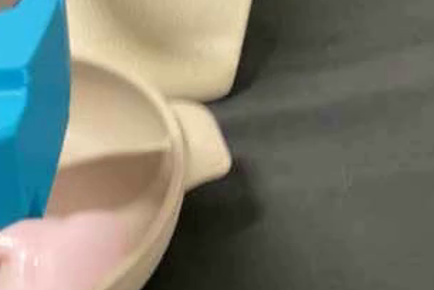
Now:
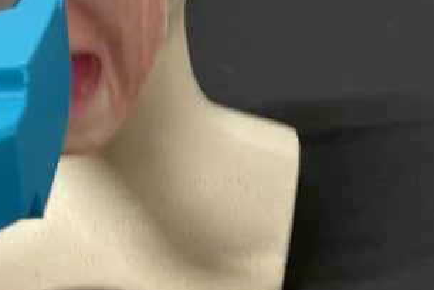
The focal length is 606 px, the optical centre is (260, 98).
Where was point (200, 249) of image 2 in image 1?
[153, 30]
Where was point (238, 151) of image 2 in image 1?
out of view
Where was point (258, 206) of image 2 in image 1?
out of view
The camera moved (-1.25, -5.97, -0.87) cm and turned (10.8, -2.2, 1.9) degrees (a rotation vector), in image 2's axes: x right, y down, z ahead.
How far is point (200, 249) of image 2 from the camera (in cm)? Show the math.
Same point in image 1: (153, 30)
Lens distortion: small
Without the rotation = (153, 30) rotated by (-10.8, 2.2, -1.9) degrees = (177, 148)
Parallax in y = 148 - 249 = -101 px
Pixels from centre = 148 - 98 = 50 px
Depth = (focal length * move down - pixels from centre * move ahead) / parallax = (606 * (-5.97) - 50 * (-0.87)) / (-101) = (-3617.82 - (-43.5)) / (-101) = -3574.32 / (-101) = 35.4 cm
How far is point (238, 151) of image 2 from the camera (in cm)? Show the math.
Same point in image 1: out of view, so can't triangulate
Estimated depth ~ 37.8 cm
